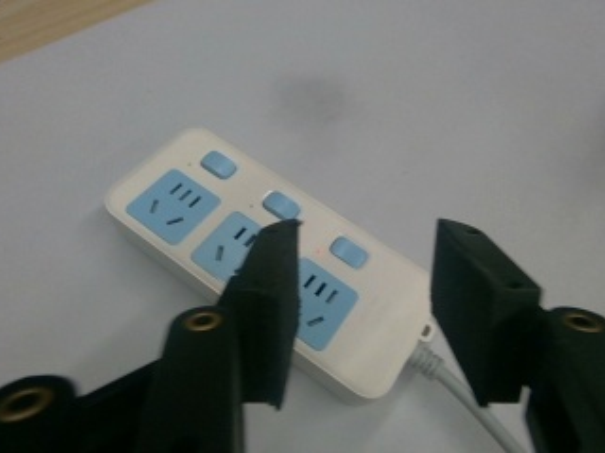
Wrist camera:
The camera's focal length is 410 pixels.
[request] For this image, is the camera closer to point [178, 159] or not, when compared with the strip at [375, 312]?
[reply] No
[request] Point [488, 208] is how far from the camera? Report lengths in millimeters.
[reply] Approximately 261 mm
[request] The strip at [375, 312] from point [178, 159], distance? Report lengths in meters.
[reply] Approximately 0.130 m
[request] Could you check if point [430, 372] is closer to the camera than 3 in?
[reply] No
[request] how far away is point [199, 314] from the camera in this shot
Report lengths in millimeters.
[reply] Approximately 73 mm
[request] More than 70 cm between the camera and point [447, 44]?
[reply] No
